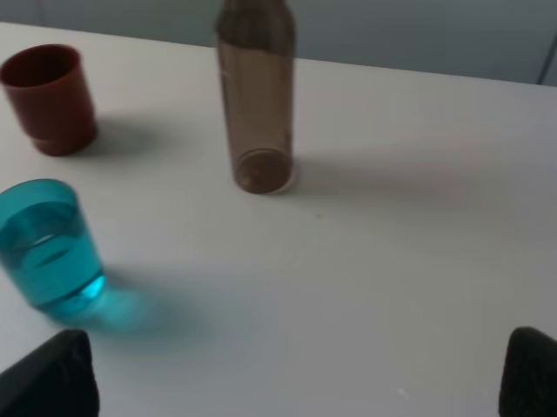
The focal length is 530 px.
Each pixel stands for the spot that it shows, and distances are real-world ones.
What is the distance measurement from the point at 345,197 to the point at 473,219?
11.9 centimetres

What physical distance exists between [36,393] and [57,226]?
36.3 cm

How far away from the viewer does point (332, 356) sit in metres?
0.402

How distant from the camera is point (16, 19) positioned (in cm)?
95.1

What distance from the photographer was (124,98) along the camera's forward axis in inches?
24.66

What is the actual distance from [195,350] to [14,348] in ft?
0.461

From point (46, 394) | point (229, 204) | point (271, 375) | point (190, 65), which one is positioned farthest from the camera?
point (190, 65)

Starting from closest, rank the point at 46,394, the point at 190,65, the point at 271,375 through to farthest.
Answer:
the point at 46,394 → the point at 271,375 → the point at 190,65

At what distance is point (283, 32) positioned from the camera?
15.97 inches

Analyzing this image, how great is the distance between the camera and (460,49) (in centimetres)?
73.9

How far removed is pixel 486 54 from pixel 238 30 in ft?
1.532

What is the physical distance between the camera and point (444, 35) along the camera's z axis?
73.1 cm

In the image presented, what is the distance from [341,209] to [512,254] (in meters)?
0.153

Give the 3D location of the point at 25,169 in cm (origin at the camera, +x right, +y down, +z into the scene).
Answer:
(-26.0, -4.1, 54.6)

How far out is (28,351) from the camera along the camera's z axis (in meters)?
0.412

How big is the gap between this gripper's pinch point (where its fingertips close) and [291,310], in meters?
0.314

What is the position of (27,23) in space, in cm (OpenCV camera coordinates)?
(-44.9, -33.2, 95.0)

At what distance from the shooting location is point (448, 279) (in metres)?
0.447

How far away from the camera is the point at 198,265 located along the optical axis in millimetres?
463

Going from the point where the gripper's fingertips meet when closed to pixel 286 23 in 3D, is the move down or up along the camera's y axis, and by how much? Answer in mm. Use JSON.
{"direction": "up", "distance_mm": 173}

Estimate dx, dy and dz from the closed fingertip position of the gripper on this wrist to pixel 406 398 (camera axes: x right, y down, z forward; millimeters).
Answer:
(87, 104, 260)

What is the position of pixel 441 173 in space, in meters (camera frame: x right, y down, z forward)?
(0.162, -0.037, 0.534)

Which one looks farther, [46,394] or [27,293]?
[27,293]

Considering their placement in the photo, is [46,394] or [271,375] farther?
[271,375]

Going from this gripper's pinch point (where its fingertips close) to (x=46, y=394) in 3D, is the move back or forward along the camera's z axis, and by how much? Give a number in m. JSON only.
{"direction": "back", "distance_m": 0.022}

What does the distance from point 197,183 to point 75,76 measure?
0.532ft

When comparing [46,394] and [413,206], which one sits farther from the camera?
[413,206]
